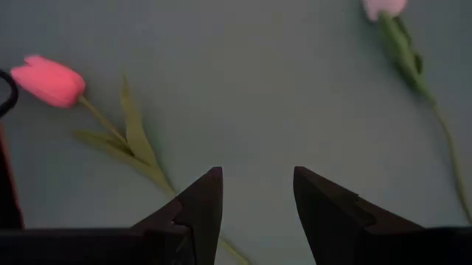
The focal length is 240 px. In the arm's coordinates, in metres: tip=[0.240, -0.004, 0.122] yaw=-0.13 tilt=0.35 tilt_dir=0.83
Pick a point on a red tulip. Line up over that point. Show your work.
Red tulip: at (48, 79)
Going straight down, the gripper lands at: (222, 146)
Gap right in the picture: about -0.137 m
Gap up in the picture: about 0.058 m
Picture right, in the arm's axes = (cos(yaw), sin(yaw)) = (cos(-0.13), sin(-0.13)) = (0.992, -0.130)
Picture up, in the arm's axes = (-sin(yaw), cos(yaw)) = (0.130, 0.992)
Move = gap right * picture right + gap up * picture up = -0.137 * (0.992, -0.130) + 0.058 * (0.130, 0.992) = (-0.128, 0.075) m
Target = tip + move = (0.240, -0.004) + (-0.128, 0.075) = (0.112, 0.071) m
Distance to move = sqrt((-0.128)^2 + 0.075^2) = 0.148 m
Lined up before the move (within 0.02 m)? 0.148 >= 0.02, so no
